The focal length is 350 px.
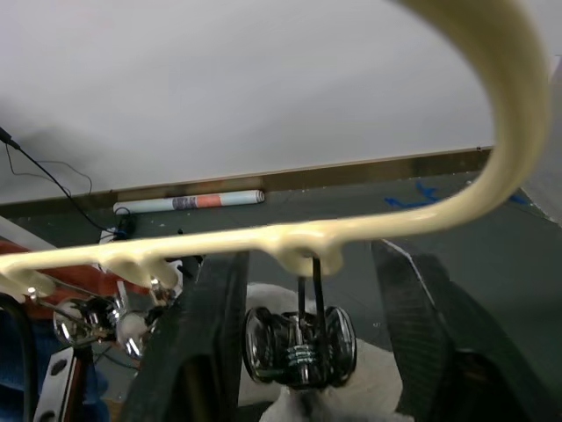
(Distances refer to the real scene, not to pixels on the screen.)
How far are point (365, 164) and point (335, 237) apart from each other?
3.267 ft

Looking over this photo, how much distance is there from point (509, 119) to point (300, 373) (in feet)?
0.26

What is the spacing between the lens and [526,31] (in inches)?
2.76

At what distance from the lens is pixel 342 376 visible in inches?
3.83

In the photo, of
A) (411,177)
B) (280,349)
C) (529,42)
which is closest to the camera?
(529,42)

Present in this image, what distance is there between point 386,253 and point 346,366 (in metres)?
0.04

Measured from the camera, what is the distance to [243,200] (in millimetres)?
1170

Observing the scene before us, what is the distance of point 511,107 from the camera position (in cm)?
7.4

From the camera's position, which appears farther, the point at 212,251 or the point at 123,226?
the point at 123,226

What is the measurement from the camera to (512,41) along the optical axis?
7.0 centimetres

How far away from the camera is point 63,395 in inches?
7.31

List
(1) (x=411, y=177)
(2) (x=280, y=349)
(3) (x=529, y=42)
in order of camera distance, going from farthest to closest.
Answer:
(1) (x=411, y=177) → (2) (x=280, y=349) → (3) (x=529, y=42)

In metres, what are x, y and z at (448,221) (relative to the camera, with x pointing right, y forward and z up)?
(0.040, 0.082, -0.002)

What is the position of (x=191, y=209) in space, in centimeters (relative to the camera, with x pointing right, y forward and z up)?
(-31.8, 124.3, 0.8)

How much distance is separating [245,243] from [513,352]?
0.187 feet

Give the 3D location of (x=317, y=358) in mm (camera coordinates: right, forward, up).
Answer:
(10, 95, -40)

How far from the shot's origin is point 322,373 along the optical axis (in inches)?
3.72

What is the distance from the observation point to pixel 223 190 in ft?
3.98

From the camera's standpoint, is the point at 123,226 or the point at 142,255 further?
the point at 123,226

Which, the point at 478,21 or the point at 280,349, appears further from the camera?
the point at 280,349

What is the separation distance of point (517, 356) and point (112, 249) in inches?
3.64

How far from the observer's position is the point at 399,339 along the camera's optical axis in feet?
0.27
